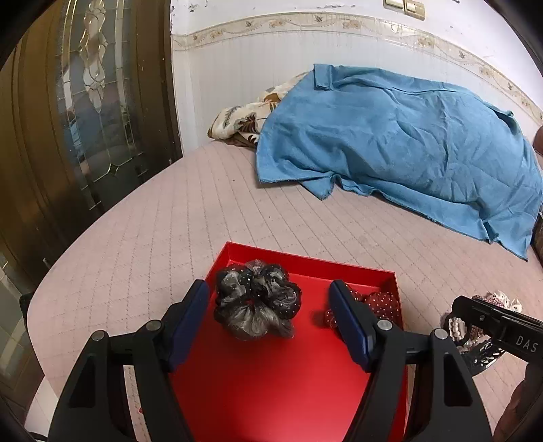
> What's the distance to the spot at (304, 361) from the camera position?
18.5 cm.
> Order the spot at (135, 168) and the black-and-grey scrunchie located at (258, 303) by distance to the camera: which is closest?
The black-and-grey scrunchie located at (258, 303).
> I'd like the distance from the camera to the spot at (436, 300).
23.5 cm.
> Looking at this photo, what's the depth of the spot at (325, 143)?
46.9 cm.
